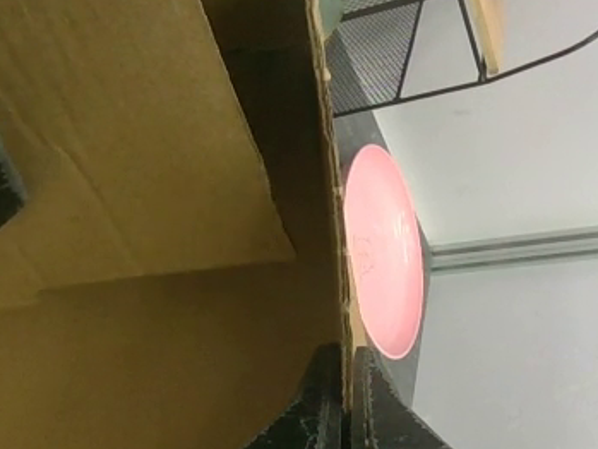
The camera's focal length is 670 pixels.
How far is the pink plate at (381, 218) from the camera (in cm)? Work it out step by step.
Real span: about 19.5 cm
Edges: (371, 146), (397, 356)
Apparent span = sqrt((397 - 371)^2 + (356 - 146)^2) = 212 px
Distance = focal length * real span / apparent span = 670 * 19.5 / 212 = 61.6 cm
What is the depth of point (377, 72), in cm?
69.5
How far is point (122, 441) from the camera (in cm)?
16.1
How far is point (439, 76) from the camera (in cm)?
70.3
